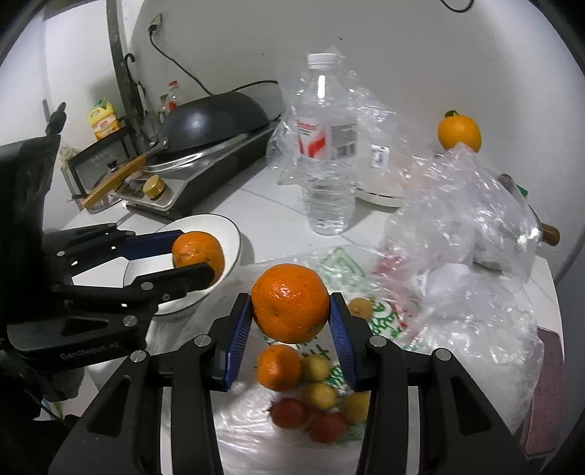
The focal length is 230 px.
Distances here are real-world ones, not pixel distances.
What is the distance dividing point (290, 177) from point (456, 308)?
35.1 cm

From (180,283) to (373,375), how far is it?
0.11 m

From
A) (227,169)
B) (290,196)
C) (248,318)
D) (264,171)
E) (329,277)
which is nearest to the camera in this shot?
(248,318)

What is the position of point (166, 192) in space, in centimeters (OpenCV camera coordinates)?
(-20.1, -7.6, 32.2)

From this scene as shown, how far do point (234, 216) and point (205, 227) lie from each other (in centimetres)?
5.9

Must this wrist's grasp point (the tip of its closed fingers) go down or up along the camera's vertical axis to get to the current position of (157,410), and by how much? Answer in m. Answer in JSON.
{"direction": "down", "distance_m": 0.022}

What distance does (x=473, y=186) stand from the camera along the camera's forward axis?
0.13m

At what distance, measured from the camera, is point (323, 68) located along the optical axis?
7.05 inches

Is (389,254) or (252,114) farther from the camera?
(252,114)

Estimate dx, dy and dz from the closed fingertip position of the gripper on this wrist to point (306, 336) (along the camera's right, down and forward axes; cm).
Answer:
(0.7, 1.2, -2.4)

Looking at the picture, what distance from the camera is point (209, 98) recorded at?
0.42m

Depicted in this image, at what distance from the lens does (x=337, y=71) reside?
0.18 meters

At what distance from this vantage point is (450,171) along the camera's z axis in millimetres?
152

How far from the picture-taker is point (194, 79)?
61.2cm

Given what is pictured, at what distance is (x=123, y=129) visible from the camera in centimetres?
76.4

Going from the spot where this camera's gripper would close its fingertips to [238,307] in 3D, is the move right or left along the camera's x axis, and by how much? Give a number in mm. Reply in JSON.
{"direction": "left", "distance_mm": 26}

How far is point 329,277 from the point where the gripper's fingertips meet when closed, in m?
0.11

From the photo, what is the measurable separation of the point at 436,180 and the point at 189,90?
0.87 m

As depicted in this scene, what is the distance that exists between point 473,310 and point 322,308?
0.14m

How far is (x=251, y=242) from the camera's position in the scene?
1.018 feet

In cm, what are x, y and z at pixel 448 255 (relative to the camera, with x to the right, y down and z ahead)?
(13.8, 1.5, 16.0)

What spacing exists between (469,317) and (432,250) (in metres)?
0.07

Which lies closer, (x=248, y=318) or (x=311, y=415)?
(x=248, y=318)

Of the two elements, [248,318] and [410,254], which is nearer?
[248,318]

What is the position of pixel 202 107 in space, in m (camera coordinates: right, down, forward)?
(-0.193, -0.289, 0.407)

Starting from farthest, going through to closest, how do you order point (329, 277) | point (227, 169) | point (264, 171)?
1. point (264, 171)
2. point (227, 169)
3. point (329, 277)

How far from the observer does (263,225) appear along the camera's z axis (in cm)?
33.5
